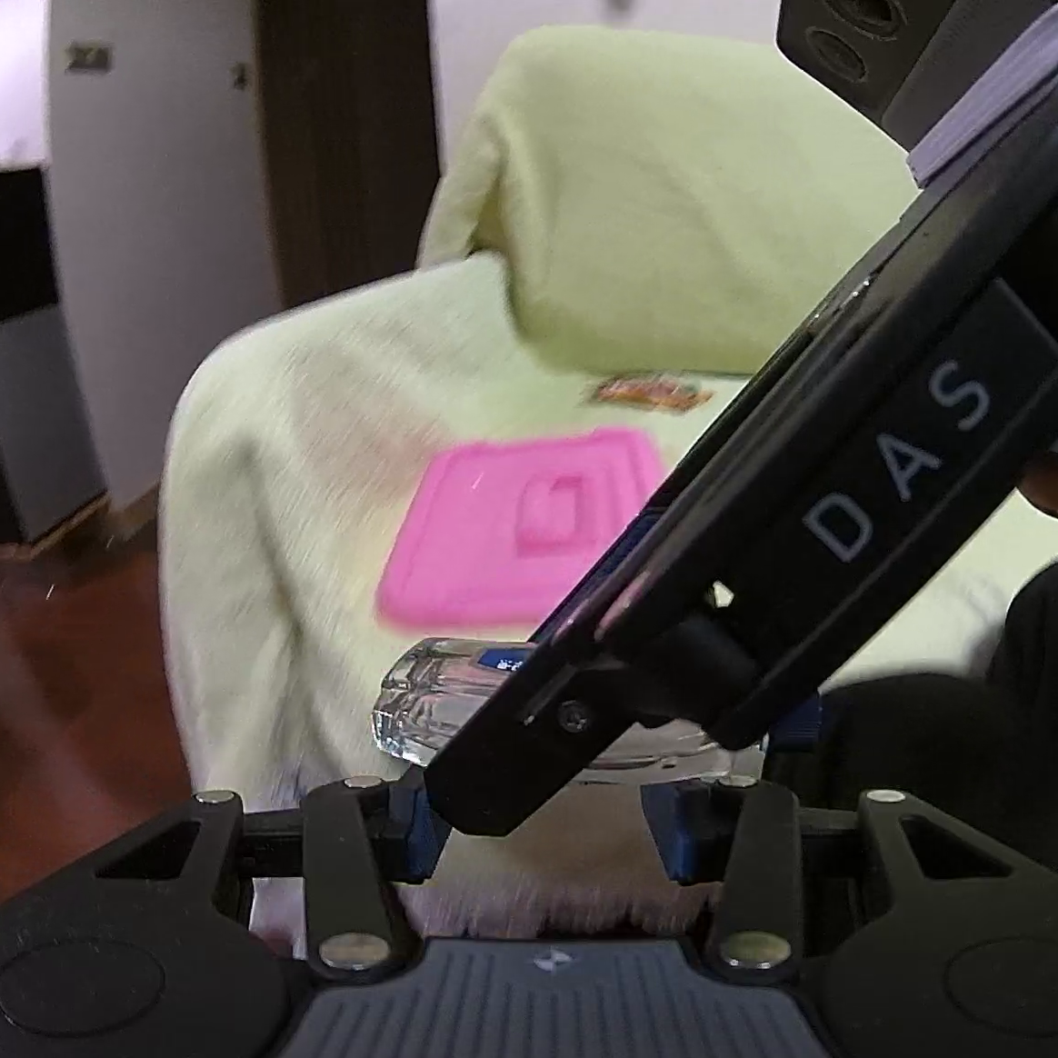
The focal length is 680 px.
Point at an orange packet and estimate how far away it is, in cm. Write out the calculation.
Pixel: (648, 392)
Edges: (594, 389), (710, 398)
Size in pixels = √((710 - 594)² + (398 - 389)²) = 116 px
Real size ≈ 12.4 cm
Depth = focal length · real size / size in pixels = 680 · 12.4 / 116 = 72.7 cm
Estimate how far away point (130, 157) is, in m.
1.281
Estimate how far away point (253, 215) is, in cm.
187.8
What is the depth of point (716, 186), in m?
0.670
